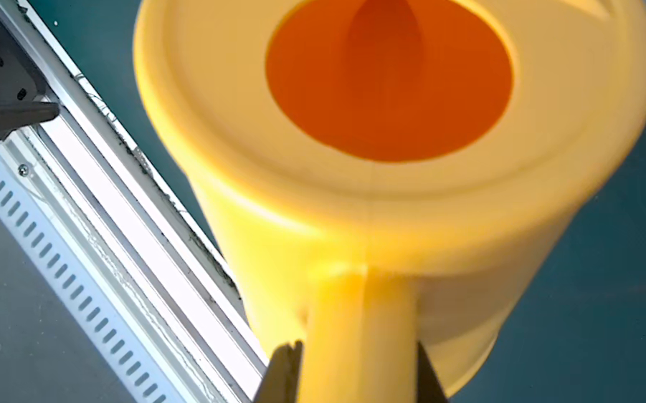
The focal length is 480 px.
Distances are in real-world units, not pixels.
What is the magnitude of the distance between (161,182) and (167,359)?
14.1 cm

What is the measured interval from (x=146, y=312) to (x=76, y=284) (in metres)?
0.070

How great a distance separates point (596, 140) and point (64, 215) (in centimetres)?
43.7

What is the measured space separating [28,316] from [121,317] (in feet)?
0.322

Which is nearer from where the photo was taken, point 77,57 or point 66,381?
point 77,57

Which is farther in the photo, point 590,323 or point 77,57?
point 77,57

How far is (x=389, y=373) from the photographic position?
6.2cm

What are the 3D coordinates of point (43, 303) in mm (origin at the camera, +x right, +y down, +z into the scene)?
(-247, 80, 453)

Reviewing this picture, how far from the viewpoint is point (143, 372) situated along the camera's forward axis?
44.3 centimetres

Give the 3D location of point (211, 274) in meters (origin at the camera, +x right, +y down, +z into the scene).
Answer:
(-0.089, 0.051, 0.405)

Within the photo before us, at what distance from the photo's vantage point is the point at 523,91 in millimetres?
74

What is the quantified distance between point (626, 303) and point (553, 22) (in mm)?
313

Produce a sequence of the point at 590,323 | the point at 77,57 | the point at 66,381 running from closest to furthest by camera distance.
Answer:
the point at 590,323, the point at 77,57, the point at 66,381

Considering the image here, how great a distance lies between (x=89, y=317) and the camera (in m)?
0.442

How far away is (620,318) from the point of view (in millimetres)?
337

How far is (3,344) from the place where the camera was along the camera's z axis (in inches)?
18.79

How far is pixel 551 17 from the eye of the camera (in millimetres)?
80

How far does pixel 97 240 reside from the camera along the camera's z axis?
419 millimetres

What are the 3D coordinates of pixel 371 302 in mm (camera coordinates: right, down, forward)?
(6, 11, 65)

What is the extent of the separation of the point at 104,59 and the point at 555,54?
37.6 cm

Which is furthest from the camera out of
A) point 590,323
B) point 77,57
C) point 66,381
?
point 66,381

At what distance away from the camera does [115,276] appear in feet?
1.388
